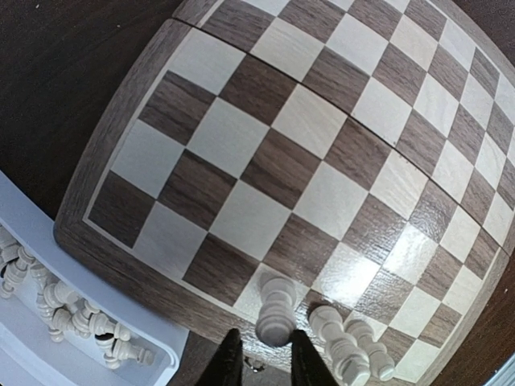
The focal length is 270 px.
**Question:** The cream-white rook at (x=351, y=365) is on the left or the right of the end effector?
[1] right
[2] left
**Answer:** [1] right

